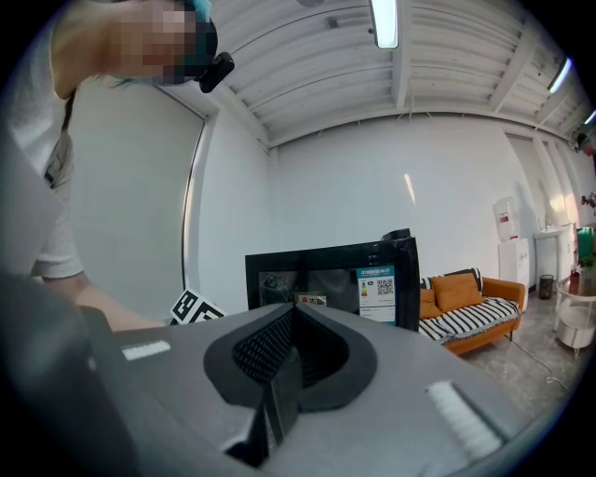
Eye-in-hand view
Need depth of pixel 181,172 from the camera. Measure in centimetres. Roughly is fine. 101
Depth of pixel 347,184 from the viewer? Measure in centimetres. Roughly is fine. 159
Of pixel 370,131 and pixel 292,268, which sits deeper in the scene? pixel 370,131
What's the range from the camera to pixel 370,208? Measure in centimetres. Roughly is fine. 147
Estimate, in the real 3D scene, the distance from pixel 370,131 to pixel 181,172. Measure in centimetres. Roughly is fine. 227
